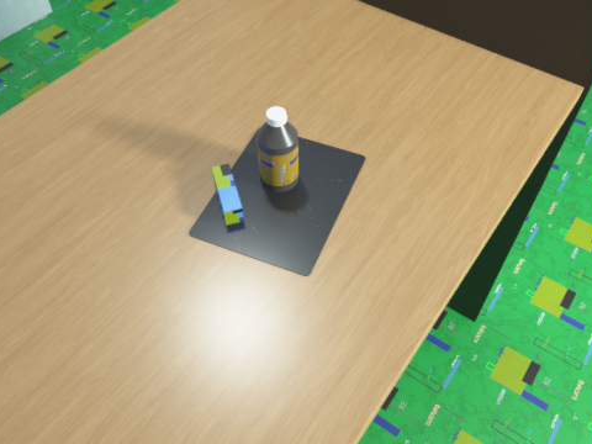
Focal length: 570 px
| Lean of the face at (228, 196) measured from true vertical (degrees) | 90° |
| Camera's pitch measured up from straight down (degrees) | 38° |
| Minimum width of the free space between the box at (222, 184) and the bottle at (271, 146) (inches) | 1.8 inches |
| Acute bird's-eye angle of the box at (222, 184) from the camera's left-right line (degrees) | 74° |
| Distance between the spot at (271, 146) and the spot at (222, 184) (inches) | 4.2 inches |
